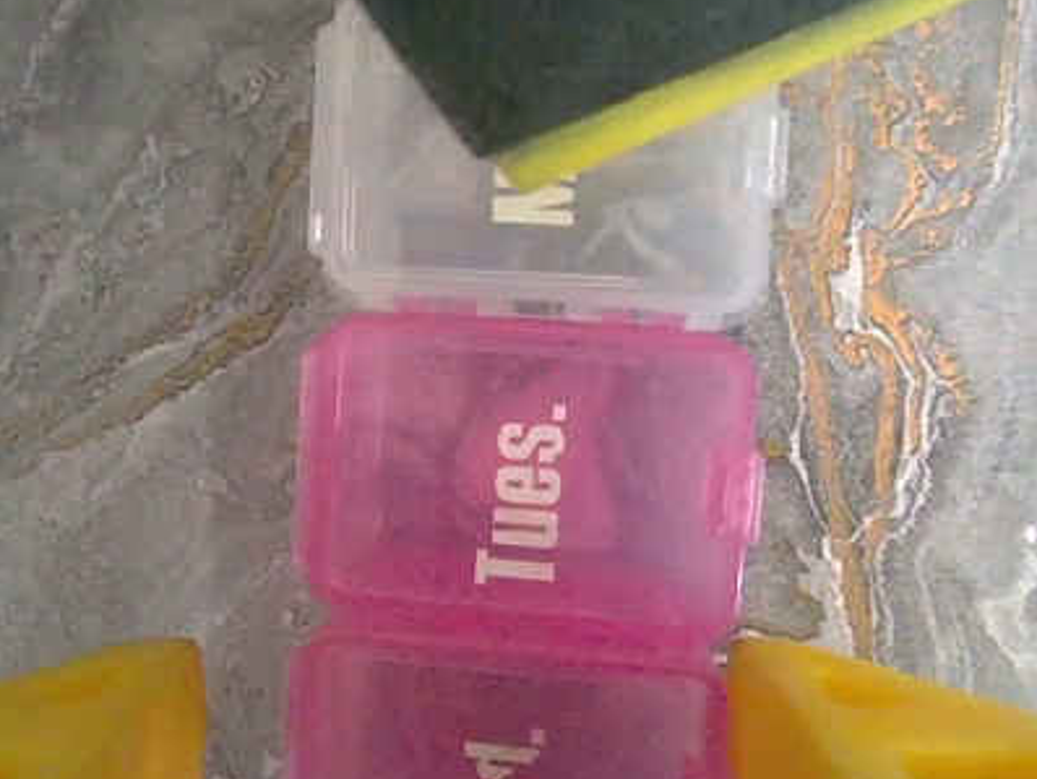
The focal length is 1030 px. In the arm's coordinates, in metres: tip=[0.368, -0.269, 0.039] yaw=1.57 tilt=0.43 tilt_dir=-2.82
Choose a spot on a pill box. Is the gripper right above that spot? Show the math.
Pill box: pixel (514, 498)
Going straight down, the gripper lands at: (462, 698)
Offset right in the image ~ 0.005 m
Offset up in the image ~ 0.019 m
Image right, in the arm's axes = (cos(yaw), sin(yaw)) = (cos(1.57), sin(1.57)) = (0.001, 1.000)
Image up, in the arm's axes = (-sin(yaw), cos(yaw)) = (-1.000, 0.001)
Move = offset right * image right + offset up * image up = 0.005 * (0.001, 1.000) + 0.019 * (-1.000, 0.001) = (-0.019, 0.005) m
New position = tip + move = (0.368, -0.269) + (-0.019, 0.005) = (0.349, -0.264) m
Distance to move = sqrt((-0.019)**2 + 0.005**2) = 0.01965 m
Lined up (within 0.02 m)? 0.01965 < 0.02, so yes
